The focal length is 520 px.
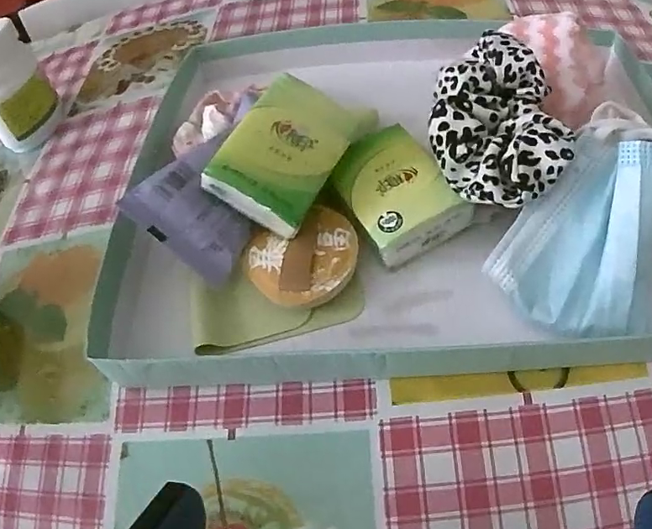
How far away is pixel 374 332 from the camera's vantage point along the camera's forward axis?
21.8cm

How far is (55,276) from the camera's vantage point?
0.27 m

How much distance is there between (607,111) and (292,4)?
28.9 cm

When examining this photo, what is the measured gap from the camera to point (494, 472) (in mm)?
176

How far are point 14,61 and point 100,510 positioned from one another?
0.30 meters

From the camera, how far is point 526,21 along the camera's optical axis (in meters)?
0.26

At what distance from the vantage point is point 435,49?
321mm

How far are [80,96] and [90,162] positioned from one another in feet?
0.35

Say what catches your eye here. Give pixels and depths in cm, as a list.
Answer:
- purple pouch (191, 218): 22.2 cm
- white pill bottle (7, 85): 30.7 cm
- pale green tray (255, 366): 20.8 cm
- blue face mask (599, 240): 19.0 cm
- leopard scrunchie (493, 132): 21.6 cm

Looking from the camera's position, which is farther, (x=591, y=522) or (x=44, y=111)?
(x=44, y=111)

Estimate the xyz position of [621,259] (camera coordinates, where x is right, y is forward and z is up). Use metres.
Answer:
(0.117, 0.183, 0.005)

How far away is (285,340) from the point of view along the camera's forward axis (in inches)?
8.77

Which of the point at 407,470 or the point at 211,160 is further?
the point at 211,160

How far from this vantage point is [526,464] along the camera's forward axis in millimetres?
176

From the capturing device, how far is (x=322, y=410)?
8.03 inches

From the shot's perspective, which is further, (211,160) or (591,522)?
(211,160)

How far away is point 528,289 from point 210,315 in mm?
138

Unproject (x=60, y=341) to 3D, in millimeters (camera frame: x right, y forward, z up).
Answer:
(-143, 249, -36)
